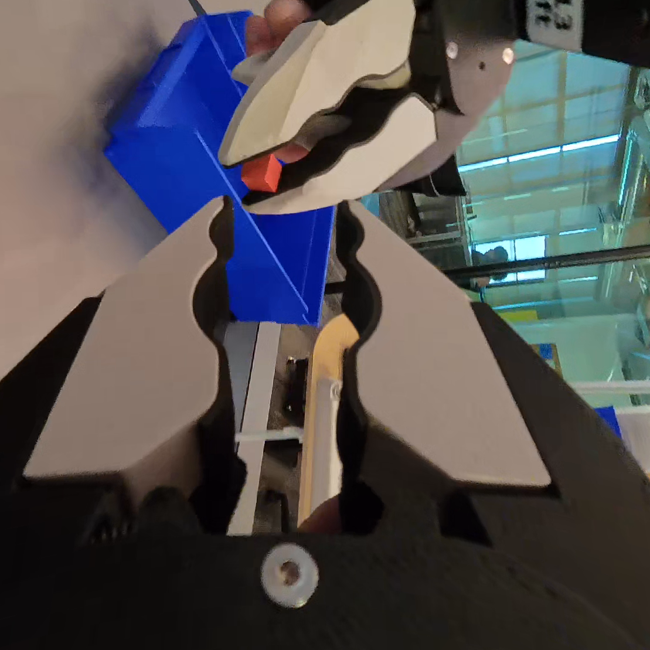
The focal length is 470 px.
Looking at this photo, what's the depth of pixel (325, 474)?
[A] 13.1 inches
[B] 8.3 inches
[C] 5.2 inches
A
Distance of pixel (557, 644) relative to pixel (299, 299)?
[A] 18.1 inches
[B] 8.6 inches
A
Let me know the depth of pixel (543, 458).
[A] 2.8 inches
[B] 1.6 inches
A
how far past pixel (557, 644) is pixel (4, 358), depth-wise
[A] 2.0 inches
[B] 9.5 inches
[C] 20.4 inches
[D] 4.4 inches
B
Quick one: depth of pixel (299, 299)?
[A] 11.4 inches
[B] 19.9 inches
B
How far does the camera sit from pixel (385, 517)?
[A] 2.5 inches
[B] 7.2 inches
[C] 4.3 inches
A
